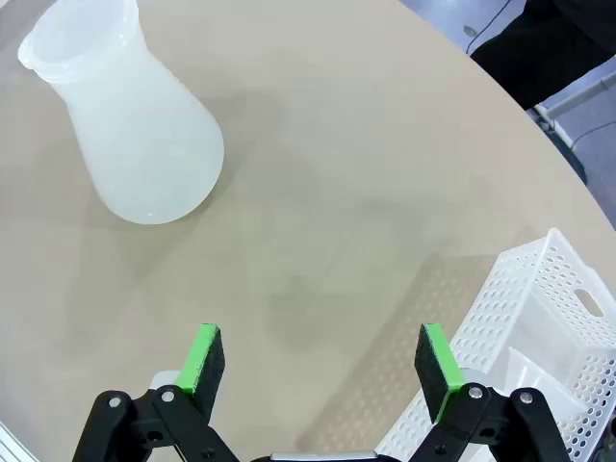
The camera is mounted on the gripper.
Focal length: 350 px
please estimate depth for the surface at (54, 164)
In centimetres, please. 23.4 cm
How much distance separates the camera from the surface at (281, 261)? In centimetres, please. 26.0 cm
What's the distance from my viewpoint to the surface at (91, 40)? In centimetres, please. 9.4 cm
